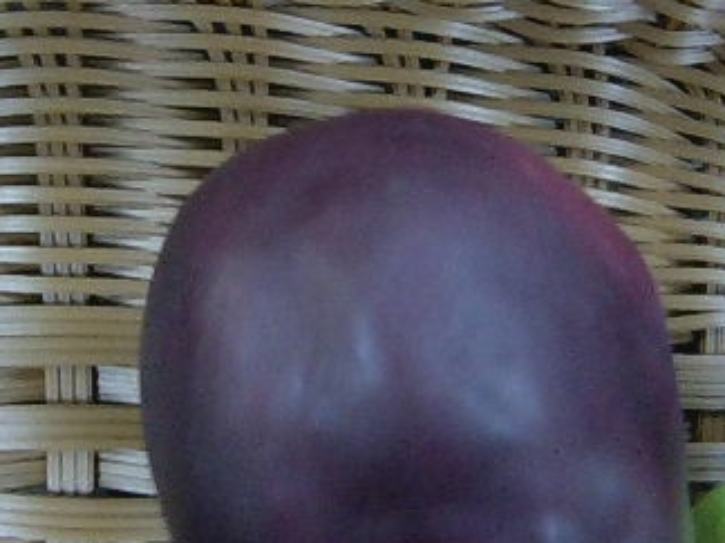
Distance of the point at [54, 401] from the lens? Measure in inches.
7.6
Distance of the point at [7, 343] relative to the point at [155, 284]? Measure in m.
0.056
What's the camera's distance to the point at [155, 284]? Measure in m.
0.149
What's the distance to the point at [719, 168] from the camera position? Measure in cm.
21.8
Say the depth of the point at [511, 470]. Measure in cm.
12.7
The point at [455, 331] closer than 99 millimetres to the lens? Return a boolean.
false
